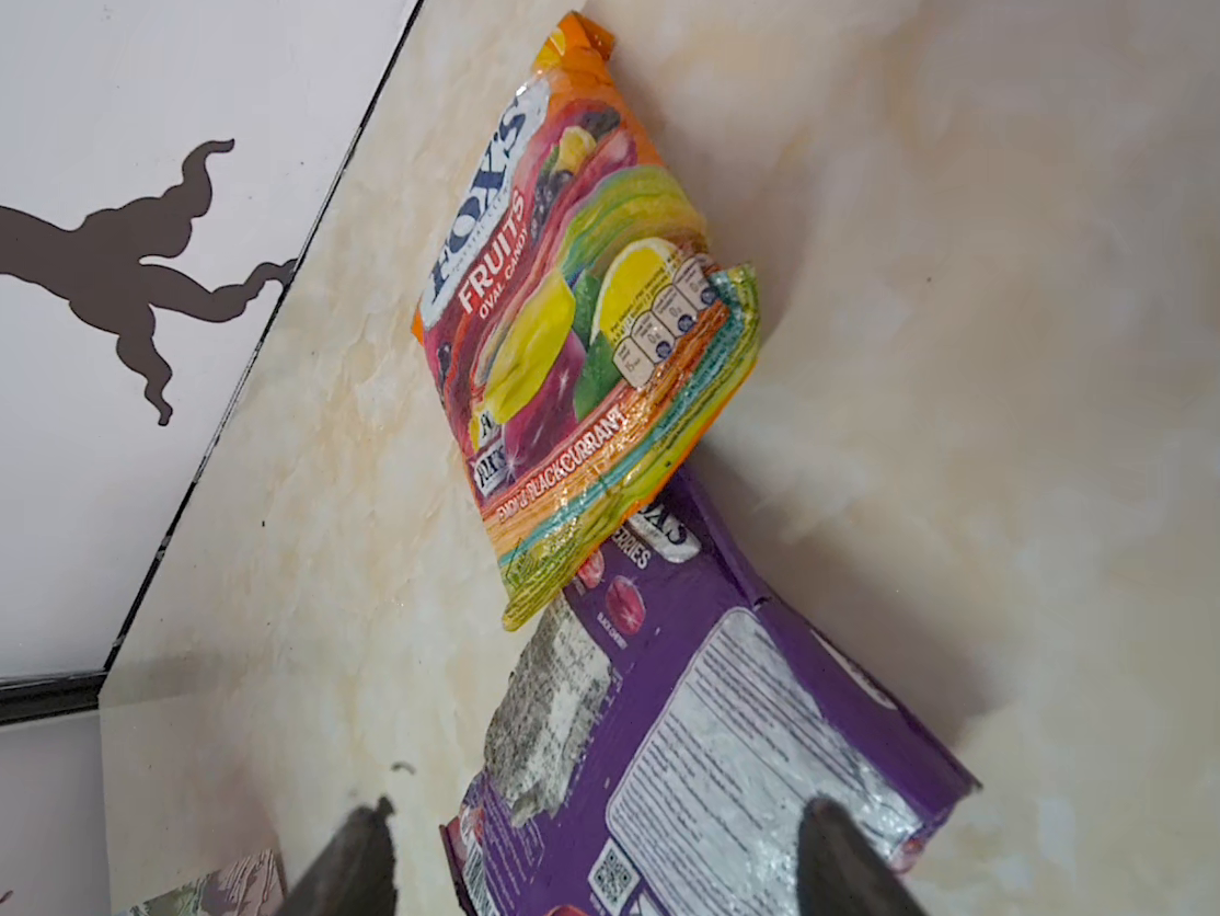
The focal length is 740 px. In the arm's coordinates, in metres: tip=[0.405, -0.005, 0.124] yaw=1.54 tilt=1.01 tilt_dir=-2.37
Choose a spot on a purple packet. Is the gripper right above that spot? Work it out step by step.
Purple packet: at (681, 713)
Going straight down, the gripper lands at: (895, 734)
Offset right in the image ≈ -0.049 m
Offset up in the image ≈ -0.002 m
Image right, in the arm's axes = (cos(yaw), sin(yaw)) = (cos(1.54), sin(1.54)) = (0.031, 1.000)
Image up, in the arm's axes = (-sin(yaw), cos(yaw)) = (-1.000, 0.031)
Move = offset right × image right + offset up × image up = -0.049 × (0.031, 1.000) + (-0.002) × (-1.000, 0.031) = (0.000, -0.049) m
New position = tip + move = (0.405, -0.005) + (0.000, -0.049) = (0.405, -0.054) m
Distance to move = √(0.000² + (-0.049)²) = 0.049 m
Lined up (within 0.02 m)? 0.049 ≥ 0.02, so no
